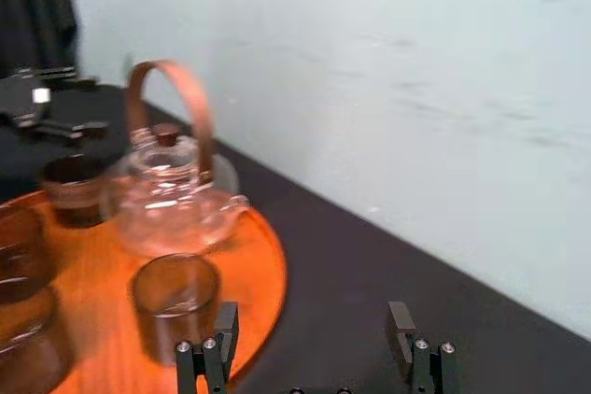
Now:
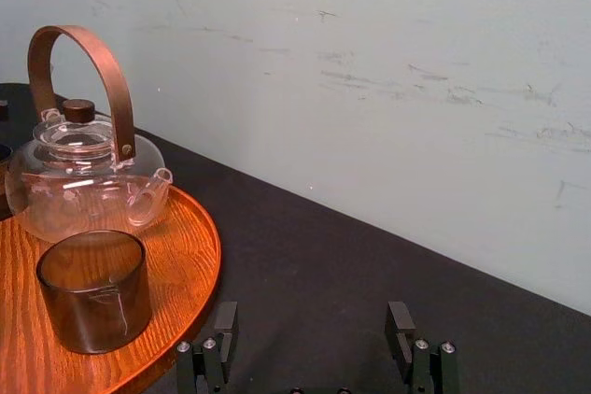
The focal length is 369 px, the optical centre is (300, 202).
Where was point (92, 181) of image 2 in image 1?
[174, 202]
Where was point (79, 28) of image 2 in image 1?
[171, 63]
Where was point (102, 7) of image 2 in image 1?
[186, 21]
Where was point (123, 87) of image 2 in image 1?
[208, 118]
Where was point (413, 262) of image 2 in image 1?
[476, 301]
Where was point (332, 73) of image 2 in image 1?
[406, 100]
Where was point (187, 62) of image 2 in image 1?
[261, 77]
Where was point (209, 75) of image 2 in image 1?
[281, 92]
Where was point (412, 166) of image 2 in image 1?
[483, 201]
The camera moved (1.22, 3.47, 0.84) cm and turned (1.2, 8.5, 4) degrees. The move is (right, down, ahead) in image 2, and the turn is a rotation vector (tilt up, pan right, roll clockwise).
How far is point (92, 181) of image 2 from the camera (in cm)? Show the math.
In image 1: (174, 202)
Lens distortion: small
Corrected for the turn = (174, 202) rotated by (-1.2, -8.5, -4) degrees = (110, 221)
Disparity in y = 221 − 181 = 40 px
Pixels from centre = 221 − 202 = 19 px
Depth = (focal length × move down − pixels from centre × move ahead) ÷ disparity = (369 × 3.47 − 19 × 0.84) ÷ 40 = (1280.43 − 15.96) ÷ 40 = 1264.47 ÷ 40 = 31.6 cm
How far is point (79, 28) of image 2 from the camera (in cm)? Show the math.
In image 1: (171, 63)
Lens distortion: small
Corrected for the turn = (171, 63) rotated by (-1.2, -8.5, -4) degrees = (97, 74)
Disparity in y = 74 − 28 = 46 px
Pixels from centre = 74 − 202 = -128 px
Depth = (focal length × move down − pixels from centre × move ahead) ÷ disparity = (369 × 3.47 − (-128) × 0.84) ÷ 46 = (1280.43 − (-107.52)) ÷ 46 = 1387.95 ÷ 46 = 30.2 cm
